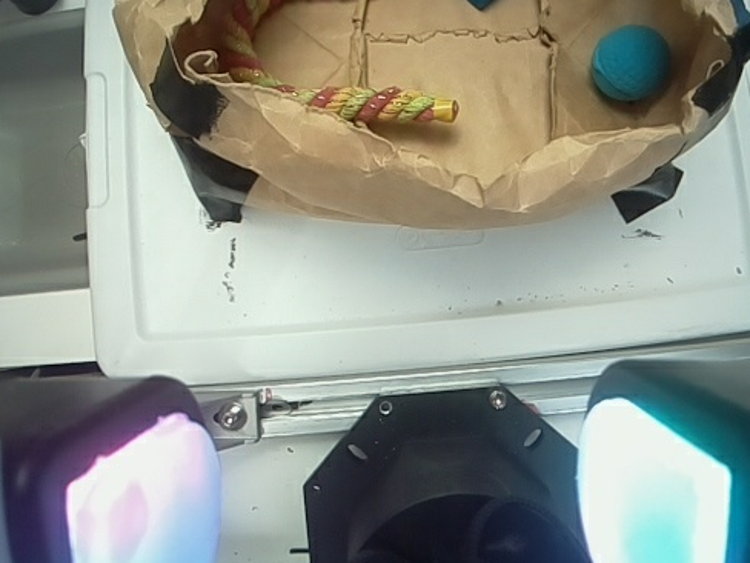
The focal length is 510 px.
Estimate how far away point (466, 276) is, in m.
0.276
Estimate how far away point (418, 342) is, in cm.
27.3
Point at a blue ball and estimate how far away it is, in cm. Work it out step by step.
Location: (630, 59)
Edge pixels: (592, 63), (669, 63)
Apparent size = 669 − 592 = 77 px
True size ≈ 3.9 cm
Depth = focal length × true size ÷ apparent size = 510 × 3.9 ÷ 77 = 25.8 cm
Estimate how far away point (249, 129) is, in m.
0.168
